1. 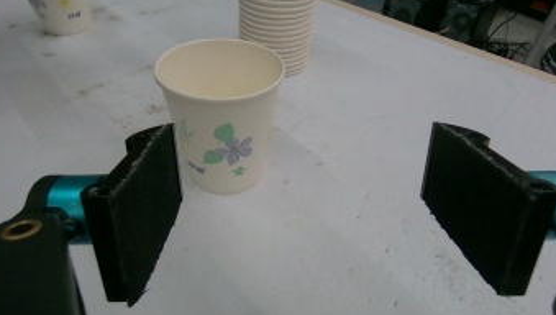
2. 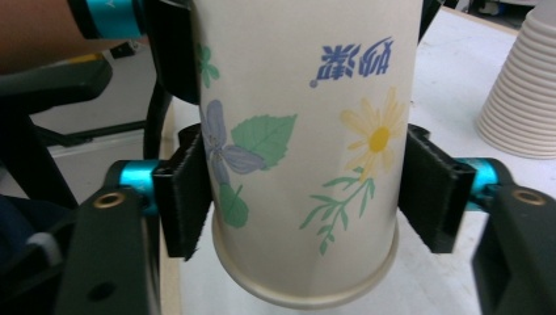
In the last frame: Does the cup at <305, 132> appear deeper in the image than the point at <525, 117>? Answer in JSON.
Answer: {"result": false}
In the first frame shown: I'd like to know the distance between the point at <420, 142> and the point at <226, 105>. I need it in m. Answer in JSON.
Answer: {"result_m": 0.176}
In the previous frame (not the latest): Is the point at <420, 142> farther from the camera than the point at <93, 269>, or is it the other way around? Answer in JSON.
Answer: {"result": "point at <420, 142>"}
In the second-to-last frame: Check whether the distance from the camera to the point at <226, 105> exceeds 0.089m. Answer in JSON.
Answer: {"result": true}
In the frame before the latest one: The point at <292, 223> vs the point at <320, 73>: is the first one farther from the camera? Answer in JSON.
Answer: {"result": false}
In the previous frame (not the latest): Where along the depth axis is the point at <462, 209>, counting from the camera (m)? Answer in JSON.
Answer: {"result_m": 0.094}
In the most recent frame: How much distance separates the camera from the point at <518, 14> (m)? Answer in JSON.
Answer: {"result_m": 2.011}
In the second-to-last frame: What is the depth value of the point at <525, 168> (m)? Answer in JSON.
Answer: {"result_m": 0.273}
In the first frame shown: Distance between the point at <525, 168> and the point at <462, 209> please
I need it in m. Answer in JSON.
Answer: {"result_m": 0.229}
